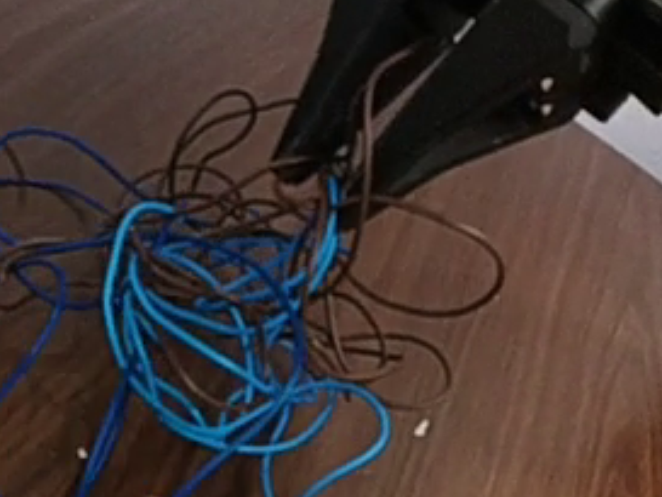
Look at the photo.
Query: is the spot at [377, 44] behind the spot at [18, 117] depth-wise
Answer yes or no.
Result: no
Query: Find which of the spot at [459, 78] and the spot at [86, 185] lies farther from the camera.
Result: spot at [86, 185]
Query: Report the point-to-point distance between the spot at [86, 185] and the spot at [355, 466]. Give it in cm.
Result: 14.7
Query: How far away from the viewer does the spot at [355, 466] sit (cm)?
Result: 26.3
